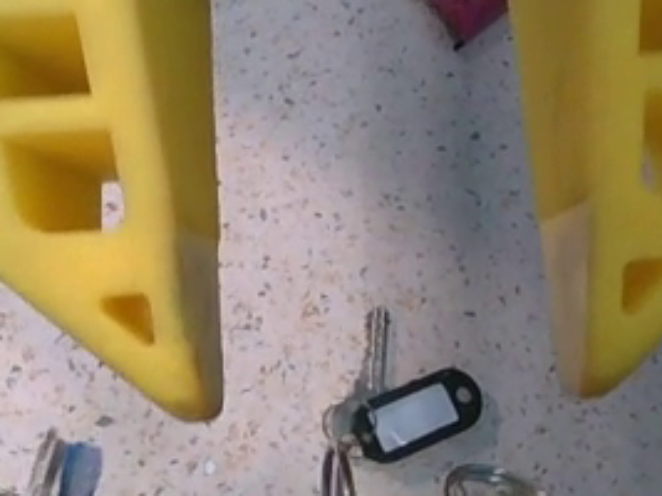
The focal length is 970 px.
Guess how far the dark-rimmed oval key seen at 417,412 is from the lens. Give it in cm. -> It's roughly 33 centimeters from the lens.
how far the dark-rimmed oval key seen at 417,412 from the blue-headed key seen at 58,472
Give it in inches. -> That's roughly 5 inches.
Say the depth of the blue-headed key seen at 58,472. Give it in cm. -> 30 centimeters.
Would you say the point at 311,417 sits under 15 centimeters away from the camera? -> nope
